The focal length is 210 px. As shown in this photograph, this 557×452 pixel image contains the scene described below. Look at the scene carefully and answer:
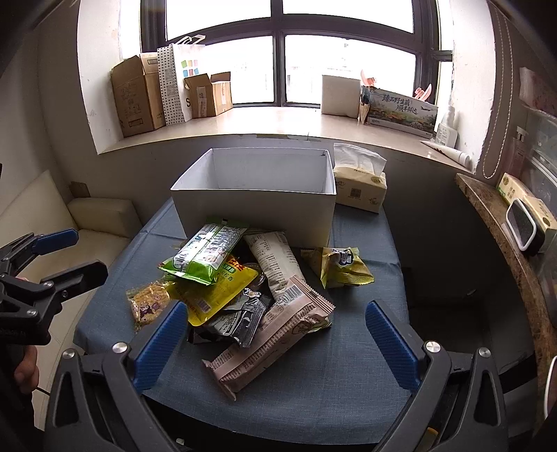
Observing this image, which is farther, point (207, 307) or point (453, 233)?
point (453, 233)

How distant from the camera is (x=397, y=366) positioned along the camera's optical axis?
69 millimetres

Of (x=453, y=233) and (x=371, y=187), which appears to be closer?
(x=371, y=187)

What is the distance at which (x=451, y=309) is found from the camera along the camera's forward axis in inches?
31.46

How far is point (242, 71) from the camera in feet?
2.78

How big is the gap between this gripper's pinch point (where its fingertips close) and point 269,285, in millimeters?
166

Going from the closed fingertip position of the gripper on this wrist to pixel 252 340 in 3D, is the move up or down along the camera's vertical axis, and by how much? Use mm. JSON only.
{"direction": "down", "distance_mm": 79}

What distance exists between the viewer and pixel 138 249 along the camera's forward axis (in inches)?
16.02

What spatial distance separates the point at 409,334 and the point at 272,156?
48.3 centimetres

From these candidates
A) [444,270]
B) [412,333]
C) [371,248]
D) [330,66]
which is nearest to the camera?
[412,333]

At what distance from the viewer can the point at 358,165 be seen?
45.2 cm

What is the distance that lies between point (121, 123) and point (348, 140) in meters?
1.02

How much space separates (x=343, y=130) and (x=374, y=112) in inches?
9.55

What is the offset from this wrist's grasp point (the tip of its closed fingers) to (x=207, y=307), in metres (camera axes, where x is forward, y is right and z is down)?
(0.128, -0.087, 0.049)

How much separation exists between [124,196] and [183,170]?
412mm

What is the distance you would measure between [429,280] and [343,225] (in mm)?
654

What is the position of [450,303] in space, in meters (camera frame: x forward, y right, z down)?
(0.810, 0.931, 0.331)

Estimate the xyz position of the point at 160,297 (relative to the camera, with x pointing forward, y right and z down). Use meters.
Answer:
(0.303, -0.184, 0.092)

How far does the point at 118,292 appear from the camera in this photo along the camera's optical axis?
326 mm

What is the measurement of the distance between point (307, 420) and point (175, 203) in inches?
15.92

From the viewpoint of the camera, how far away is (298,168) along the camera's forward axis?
497 mm

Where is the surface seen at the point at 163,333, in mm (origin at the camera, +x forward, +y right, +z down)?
(81, -50, 42)

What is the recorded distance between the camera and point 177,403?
0.654ft

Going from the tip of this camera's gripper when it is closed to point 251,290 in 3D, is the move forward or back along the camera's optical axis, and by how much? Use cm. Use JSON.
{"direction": "forward", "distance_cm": 15.4}

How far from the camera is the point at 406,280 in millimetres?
781

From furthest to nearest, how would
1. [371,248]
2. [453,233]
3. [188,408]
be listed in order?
[453,233] → [371,248] → [188,408]
